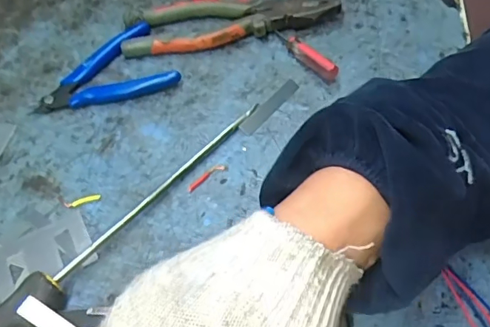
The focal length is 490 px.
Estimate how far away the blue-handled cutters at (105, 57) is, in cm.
41.9
